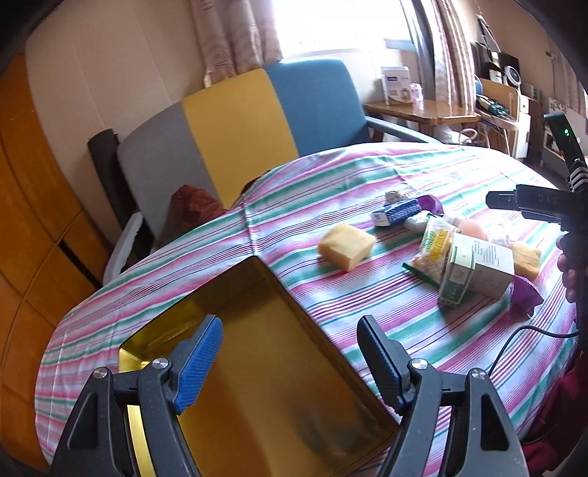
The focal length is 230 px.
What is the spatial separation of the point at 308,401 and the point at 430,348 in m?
0.148

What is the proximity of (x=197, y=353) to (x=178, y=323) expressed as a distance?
0.861 feet

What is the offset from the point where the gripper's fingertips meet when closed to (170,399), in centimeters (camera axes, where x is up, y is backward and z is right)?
(-1.4, 7.3, -4.0)

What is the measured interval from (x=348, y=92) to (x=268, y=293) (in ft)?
3.212

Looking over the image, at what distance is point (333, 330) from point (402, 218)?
0.207 metres

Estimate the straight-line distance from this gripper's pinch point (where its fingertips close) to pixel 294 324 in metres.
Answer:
0.155

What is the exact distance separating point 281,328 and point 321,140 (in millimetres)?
861

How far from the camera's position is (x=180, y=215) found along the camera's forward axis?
2.790ft

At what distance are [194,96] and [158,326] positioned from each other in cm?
90.4

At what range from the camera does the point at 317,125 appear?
33.43 inches

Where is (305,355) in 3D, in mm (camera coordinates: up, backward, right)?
(-116, -244, 19)

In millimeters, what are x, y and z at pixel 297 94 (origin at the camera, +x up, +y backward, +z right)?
(678, -775, 35)

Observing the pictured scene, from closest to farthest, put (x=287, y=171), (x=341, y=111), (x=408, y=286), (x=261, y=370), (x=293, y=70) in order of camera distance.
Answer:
(x=261, y=370)
(x=408, y=286)
(x=287, y=171)
(x=293, y=70)
(x=341, y=111)

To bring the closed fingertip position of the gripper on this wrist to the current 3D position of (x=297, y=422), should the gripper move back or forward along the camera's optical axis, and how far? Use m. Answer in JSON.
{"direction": "forward", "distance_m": 0.059}

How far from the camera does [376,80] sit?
1016 millimetres

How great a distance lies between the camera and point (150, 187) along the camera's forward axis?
2.732ft

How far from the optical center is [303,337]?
0.856ft

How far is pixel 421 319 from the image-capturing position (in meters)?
0.232

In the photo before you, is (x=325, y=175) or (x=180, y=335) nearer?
(x=180, y=335)

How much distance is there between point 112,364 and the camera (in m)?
0.298

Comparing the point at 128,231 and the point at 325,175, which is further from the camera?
the point at 128,231

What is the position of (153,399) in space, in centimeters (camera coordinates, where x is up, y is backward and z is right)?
(-4.7, -5.3, -4.4)

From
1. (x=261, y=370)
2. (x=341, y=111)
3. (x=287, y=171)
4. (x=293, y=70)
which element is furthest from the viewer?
(x=341, y=111)

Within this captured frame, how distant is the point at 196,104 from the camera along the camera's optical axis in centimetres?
72.4

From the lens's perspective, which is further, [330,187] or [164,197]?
[164,197]

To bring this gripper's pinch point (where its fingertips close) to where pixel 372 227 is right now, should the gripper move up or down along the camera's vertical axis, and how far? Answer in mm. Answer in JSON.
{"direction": "up", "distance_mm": 83}

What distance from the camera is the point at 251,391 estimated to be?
22.7 centimetres
